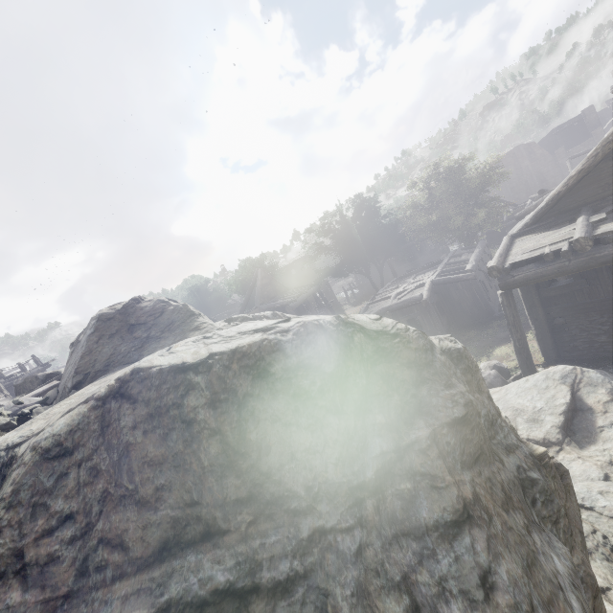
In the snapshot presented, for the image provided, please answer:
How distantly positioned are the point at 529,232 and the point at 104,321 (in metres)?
12.6

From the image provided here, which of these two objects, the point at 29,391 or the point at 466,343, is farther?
the point at 466,343

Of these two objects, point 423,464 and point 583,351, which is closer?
point 423,464

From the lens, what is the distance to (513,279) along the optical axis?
9.44 meters

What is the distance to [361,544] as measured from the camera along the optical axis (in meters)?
1.25

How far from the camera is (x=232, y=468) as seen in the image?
1.29 metres

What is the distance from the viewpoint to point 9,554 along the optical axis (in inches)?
38.9

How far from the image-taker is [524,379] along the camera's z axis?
814 cm

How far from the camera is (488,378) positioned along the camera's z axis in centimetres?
1061

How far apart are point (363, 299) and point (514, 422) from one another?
3566 centimetres

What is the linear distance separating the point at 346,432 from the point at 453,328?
707 inches

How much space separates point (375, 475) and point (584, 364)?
42.3 feet

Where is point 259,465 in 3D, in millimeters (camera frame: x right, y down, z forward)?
(-206, 688, 1331)

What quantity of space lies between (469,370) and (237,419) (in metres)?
1.85

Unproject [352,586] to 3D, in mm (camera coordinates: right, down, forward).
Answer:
(170, 1024, 1120)

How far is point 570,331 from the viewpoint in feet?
35.3

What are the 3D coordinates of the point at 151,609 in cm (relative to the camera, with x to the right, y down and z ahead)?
(-47, 92, 93)

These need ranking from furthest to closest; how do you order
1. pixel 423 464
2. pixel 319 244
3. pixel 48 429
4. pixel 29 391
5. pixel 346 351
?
pixel 319 244 > pixel 29 391 > pixel 346 351 > pixel 423 464 > pixel 48 429

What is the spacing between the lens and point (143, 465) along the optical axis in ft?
3.85

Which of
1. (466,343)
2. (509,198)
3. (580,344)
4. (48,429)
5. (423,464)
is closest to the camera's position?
(48,429)

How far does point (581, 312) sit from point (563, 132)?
72.3m

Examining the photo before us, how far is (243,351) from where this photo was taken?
1.49m

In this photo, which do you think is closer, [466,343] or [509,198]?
[466,343]
